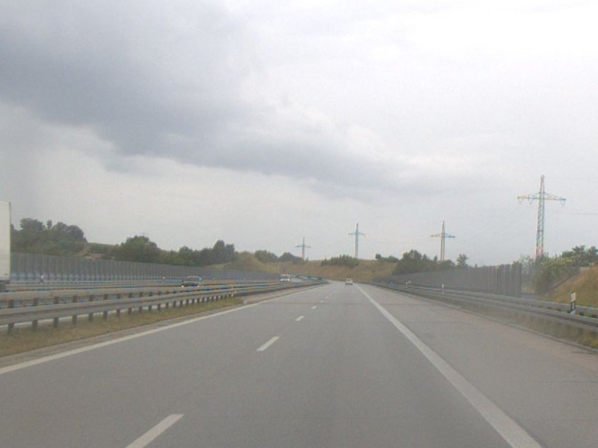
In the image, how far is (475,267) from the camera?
72475 millimetres

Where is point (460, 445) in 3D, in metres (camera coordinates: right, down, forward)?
(1.49, 1.94, 10.61)

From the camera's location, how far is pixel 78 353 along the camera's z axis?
77.0 ft

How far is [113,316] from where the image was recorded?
122 ft

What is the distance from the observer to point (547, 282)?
55.3 meters

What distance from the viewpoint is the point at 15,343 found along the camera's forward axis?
25.0 metres

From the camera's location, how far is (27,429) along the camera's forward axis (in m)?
11.7

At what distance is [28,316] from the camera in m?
26.8

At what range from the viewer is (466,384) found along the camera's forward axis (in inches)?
673

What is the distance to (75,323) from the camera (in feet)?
107
